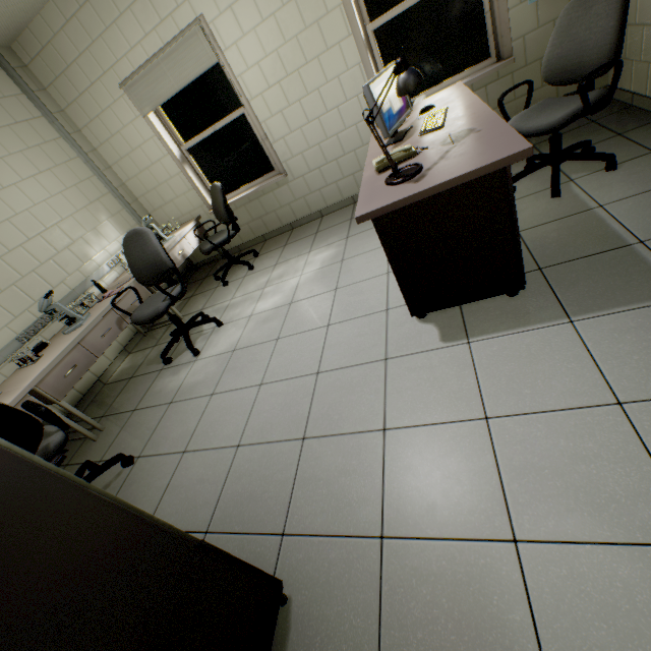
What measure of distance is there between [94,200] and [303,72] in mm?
3124

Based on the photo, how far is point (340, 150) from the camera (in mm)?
4051

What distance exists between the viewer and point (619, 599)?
964mm

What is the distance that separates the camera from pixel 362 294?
9.04ft

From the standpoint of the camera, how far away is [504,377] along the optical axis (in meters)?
1.63

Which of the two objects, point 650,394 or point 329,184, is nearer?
point 650,394

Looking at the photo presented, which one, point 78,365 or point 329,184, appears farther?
point 329,184

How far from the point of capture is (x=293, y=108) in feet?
12.6

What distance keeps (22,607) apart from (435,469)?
137 centimetres

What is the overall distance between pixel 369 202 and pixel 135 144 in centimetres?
425

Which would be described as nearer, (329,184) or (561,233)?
(561,233)

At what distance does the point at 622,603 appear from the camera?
957mm

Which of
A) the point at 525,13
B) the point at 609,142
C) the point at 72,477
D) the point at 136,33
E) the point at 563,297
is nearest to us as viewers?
the point at 72,477

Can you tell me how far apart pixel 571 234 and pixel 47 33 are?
572 cm

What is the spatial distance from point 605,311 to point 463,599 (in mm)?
1476

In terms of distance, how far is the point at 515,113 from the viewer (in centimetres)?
354

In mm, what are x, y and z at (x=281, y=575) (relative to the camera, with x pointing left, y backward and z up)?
(196, -1442, -1107)

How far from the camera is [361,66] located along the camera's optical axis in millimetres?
3475

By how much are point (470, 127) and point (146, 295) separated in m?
3.62

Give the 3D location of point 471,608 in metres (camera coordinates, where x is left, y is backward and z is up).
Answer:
(-0.49, -1.09, -0.95)

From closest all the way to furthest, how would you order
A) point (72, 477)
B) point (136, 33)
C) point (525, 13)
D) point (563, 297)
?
point (72, 477), point (563, 297), point (525, 13), point (136, 33)

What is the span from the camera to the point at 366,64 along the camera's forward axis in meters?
3.44

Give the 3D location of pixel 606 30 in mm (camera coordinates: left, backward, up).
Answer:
(-1823, -2109, 1915)
